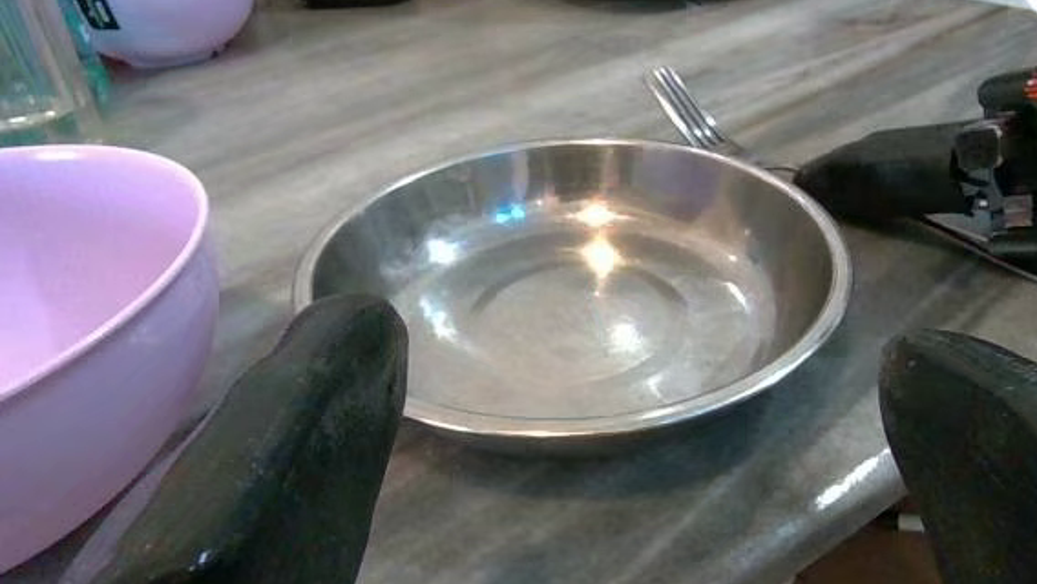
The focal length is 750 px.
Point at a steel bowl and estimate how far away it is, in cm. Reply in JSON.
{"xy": [594, 294], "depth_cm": 25.3}
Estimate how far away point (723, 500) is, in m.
0.183
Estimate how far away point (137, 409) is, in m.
0.154
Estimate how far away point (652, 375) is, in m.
0.221
